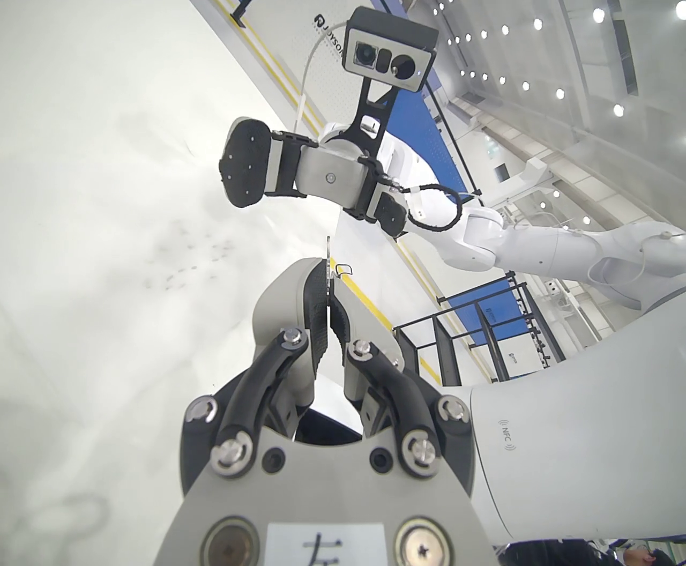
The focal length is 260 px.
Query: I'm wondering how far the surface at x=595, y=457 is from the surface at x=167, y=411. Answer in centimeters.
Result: 45.2 cm
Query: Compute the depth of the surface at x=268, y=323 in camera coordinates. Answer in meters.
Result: 0.098 m
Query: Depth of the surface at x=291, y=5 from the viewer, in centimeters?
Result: 208.1 cm
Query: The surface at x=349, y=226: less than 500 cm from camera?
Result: Yes
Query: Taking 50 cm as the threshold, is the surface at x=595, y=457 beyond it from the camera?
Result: No
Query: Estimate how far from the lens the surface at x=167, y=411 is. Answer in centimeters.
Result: 20.4 cm
